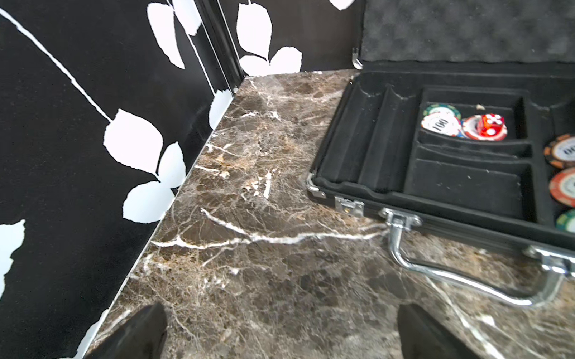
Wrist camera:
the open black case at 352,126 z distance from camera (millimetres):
320
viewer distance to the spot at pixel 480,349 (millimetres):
182
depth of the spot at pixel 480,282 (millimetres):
199
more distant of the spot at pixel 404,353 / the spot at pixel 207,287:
spot at pixel 207,287
